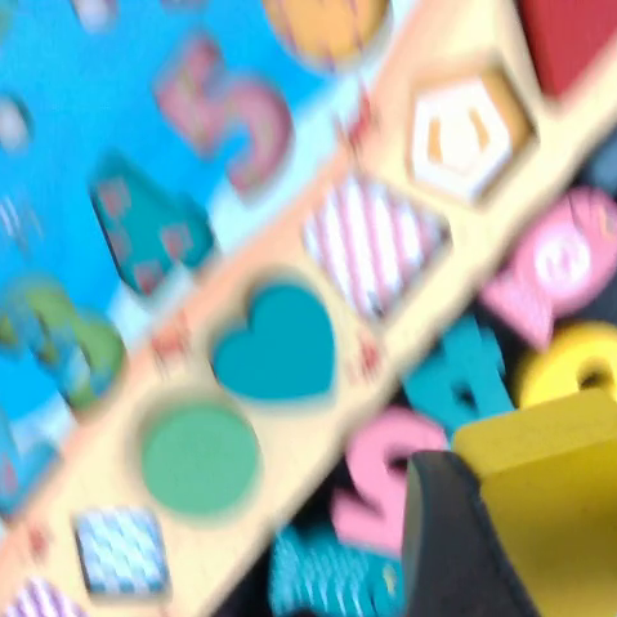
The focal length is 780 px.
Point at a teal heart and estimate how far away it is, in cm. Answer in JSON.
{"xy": [280, 343], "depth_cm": 21.2}
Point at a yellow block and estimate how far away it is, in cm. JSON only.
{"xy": [559, 470], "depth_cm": 10.3}
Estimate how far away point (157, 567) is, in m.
0.222
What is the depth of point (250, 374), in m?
0.213
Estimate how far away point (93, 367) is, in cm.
21.7
